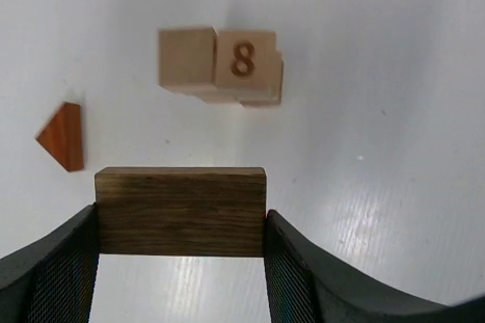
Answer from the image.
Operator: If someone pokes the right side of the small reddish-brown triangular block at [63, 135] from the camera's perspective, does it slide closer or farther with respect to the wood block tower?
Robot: farther
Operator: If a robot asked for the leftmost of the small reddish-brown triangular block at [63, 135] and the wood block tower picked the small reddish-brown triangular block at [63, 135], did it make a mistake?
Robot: no
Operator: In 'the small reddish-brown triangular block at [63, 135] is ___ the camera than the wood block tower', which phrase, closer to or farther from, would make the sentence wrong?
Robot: closer to
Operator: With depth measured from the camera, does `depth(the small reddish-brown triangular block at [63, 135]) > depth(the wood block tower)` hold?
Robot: yes
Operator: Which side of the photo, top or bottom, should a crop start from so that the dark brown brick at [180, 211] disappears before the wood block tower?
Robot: bottom
